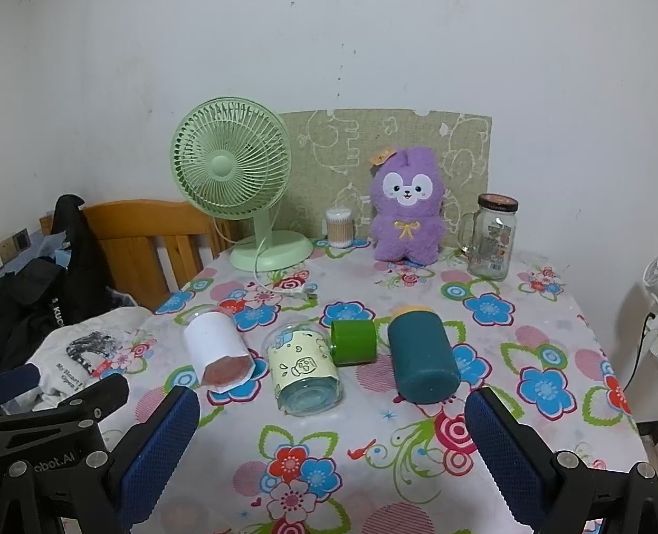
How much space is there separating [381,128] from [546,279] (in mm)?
435

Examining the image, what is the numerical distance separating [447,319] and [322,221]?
37.9 cm

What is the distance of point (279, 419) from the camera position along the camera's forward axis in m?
0.301

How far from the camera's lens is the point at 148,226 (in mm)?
806

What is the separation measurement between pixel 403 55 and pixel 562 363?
593 mm

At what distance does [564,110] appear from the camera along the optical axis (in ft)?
1.562

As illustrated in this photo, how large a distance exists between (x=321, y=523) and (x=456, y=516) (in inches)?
4.34

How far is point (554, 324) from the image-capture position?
0.397 metres

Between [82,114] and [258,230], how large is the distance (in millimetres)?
775

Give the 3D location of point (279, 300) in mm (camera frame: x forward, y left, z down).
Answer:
(508, 78, 53)

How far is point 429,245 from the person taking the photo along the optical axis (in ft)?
1.883

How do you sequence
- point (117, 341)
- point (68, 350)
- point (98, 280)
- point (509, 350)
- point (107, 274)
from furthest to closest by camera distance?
point (107, 274) → point (98, 280) → point (117, 341) → point (68, 350) → point (509, 350)

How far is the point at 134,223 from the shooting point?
2.660ft

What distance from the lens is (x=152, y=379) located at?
0.355 m

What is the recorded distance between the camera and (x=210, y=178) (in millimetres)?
493

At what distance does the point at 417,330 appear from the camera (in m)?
0.334

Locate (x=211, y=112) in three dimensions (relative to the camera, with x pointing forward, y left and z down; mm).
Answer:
(460, 188, -254)

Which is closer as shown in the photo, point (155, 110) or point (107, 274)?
point (155, 110)

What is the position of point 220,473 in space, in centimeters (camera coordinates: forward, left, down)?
(24.2, 10.1, 18.7)

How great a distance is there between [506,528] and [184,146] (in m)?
0.651

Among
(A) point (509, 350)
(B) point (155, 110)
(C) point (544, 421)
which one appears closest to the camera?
(C) point (544, 421)

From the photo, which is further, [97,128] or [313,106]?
[97,128]

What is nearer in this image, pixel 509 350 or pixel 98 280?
pixel 509 350
